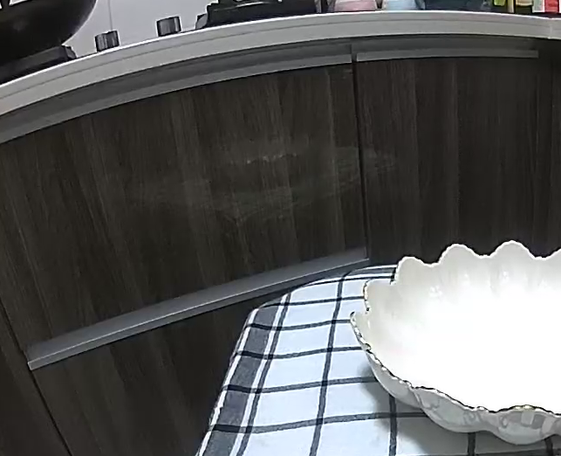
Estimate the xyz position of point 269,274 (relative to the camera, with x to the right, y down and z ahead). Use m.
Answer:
(-0.018, 0.073, 0.848)

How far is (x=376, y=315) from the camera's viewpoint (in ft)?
1.546

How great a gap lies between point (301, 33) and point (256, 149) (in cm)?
18.1

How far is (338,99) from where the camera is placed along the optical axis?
31.44 inches

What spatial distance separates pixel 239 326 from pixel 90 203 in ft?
1.008

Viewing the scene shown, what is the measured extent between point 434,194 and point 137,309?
518mm

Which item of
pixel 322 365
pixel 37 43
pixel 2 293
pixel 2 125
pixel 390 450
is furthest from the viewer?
pixel 37 43

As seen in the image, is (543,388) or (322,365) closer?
(543,388)

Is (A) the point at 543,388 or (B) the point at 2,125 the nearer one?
(A) the point at 543,388

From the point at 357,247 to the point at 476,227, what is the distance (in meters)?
0.236

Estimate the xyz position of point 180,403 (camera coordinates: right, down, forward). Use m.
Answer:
(-0.175, 0.282, 0.855)

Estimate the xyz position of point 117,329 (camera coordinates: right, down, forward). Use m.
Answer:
(-0.256, 0.143, 0.796)

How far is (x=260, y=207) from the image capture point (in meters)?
0.813

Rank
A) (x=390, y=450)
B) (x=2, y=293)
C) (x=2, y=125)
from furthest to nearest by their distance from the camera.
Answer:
(x=2, y=293) → (x=2, y=125) → (x=390, y=450)

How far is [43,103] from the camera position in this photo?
2.223 feet

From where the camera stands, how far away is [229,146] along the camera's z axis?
775 mm

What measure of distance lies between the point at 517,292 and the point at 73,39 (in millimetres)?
1104

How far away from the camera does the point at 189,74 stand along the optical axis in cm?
72.8

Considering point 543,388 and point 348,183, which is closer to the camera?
point 543,388

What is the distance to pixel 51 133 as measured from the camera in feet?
2.274

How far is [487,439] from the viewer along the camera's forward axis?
1.187 ft

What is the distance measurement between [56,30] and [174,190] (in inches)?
16.34

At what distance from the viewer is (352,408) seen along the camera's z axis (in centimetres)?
42.5
